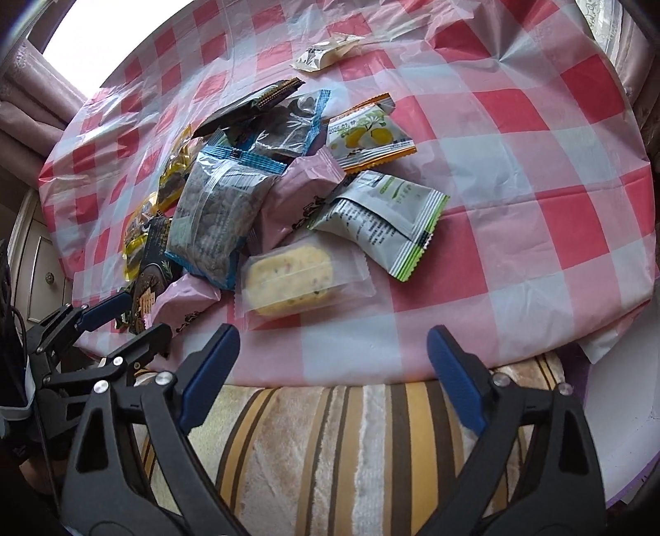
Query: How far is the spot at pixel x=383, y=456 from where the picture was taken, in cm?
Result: Maybe 8.0 centimeters.
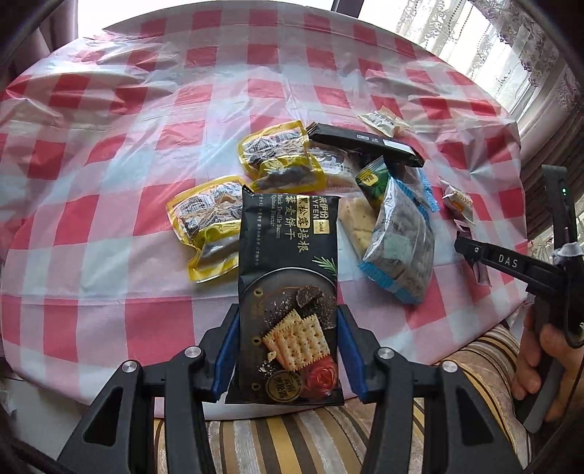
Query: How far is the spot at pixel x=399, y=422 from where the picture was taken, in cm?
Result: Maybe 4.4 centimeters.
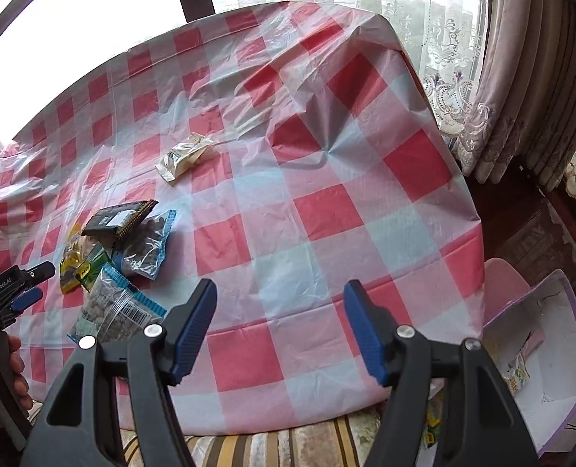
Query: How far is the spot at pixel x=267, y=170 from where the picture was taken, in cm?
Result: Maybe 28.2 centimeters.
